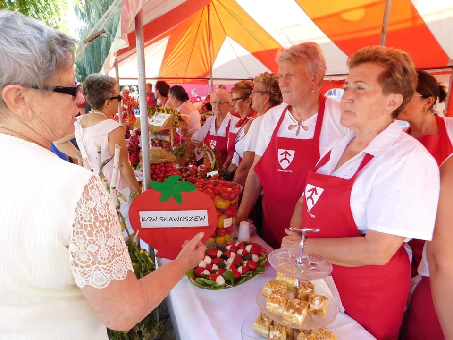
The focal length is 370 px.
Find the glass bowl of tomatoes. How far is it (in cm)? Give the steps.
Location: (222, 207)
Opposite edges: (219, 180), (226, 242)
Size in the image = sqrt((226 - 219)^2 + (242 - 180)^2) = 62 px
Actual size ≈ 25.5 cm
Depth = focal length * actual size / size in the image = 370 * 25.5 / 62 = 152.2 cm
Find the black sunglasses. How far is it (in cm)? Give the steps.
Location: (61, 89)
Opposite edges: (29, 86), (78, 90)
Size in the image = sqrt((78 - 29)^2 + (90 - 86)^2) = 49 px
Actual size ≈ 12.1 cm
Depth = focal length * actual size / size in the image = 370 * 12.1 / 49 = 91.4 cm
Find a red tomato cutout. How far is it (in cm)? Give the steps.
Location: (171, 234)
Opposite edges: (130, 223), (215, 210)
Size in the image = sqrt((215 - 130)^2 + (223 - 210)^2) = 86 px
Actual size ≈ 30.9 cm
Depth = focal length * actual size / size in the image = 370 * 30.9 / 86 = 132.9 cm
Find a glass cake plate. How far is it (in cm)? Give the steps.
Location: (309, 318)
Opposite edges: (261, 310), (336, 314)
Size in the image = sqrt((336 - 261)^2 + (314 - 310)^2) = 75 px
Actual size ≈ 21.1 cm
Depth = focal length * actual size / size in the image = 370 * 21.1 / 75 = 104.1 cm
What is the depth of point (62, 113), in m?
0.912
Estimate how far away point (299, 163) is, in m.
1.777
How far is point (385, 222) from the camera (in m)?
1.105
